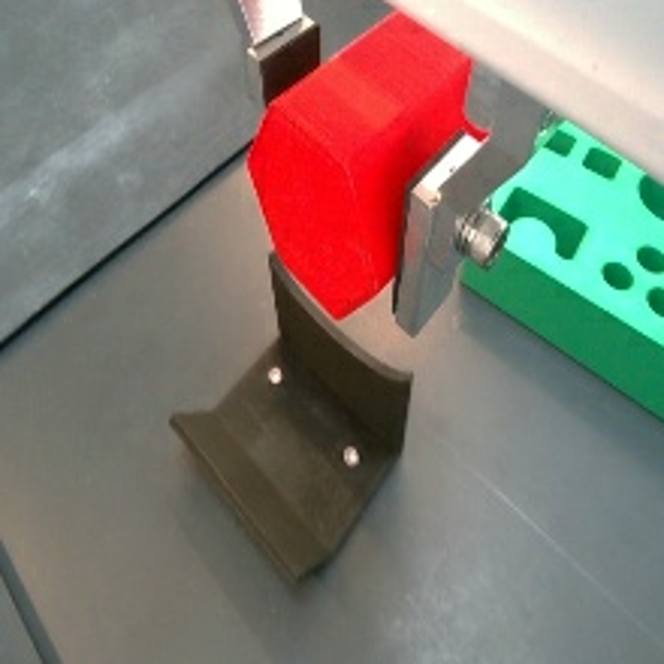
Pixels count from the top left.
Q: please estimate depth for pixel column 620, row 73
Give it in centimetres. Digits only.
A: 6.1
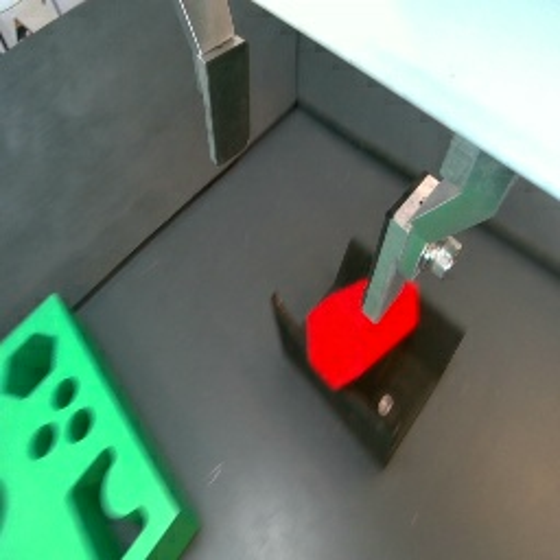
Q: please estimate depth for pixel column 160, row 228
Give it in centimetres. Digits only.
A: 43.5
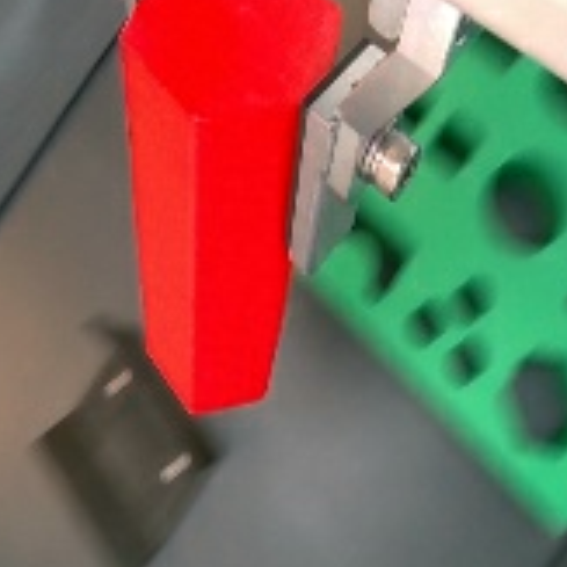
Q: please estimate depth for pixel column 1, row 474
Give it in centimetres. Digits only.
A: 47.7
